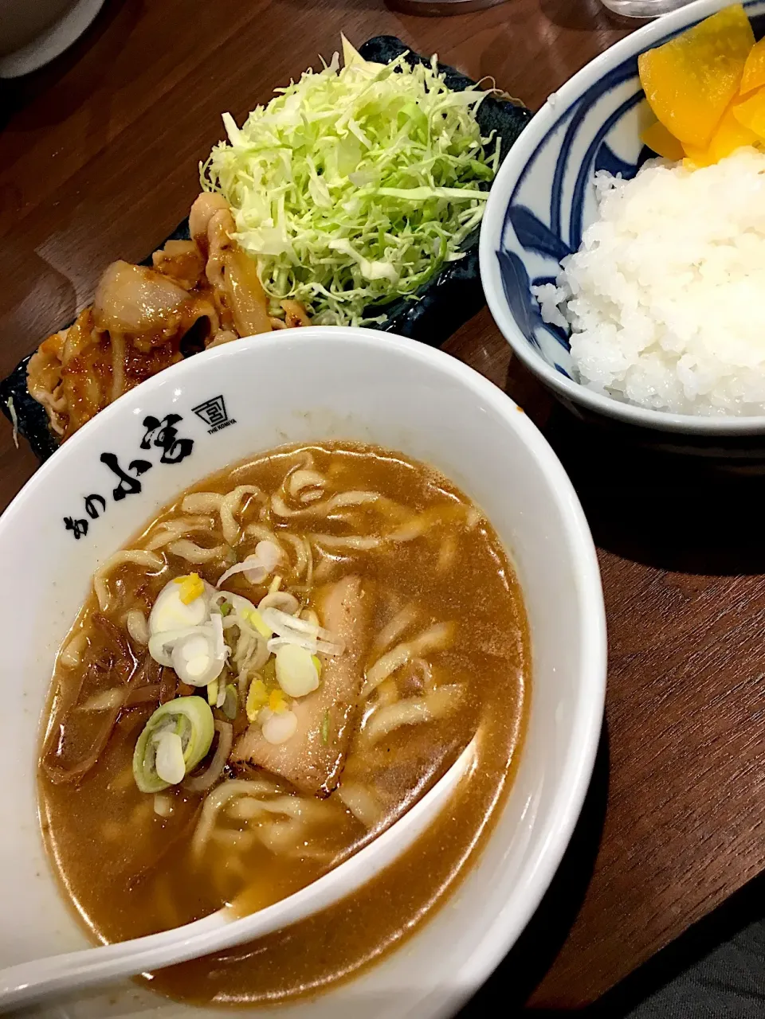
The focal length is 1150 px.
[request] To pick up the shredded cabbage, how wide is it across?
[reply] Around 111 millimeters.
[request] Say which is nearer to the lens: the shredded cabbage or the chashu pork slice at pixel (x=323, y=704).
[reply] The chashu pork slice.
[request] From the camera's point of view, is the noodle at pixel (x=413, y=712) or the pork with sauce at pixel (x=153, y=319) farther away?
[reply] The pork with sauce.
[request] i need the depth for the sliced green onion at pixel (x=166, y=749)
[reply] Around 319 millimeters.
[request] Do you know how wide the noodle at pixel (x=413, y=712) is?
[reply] Around 7 millimeters.
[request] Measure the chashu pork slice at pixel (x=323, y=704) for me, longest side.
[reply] Around 59 millimeters.
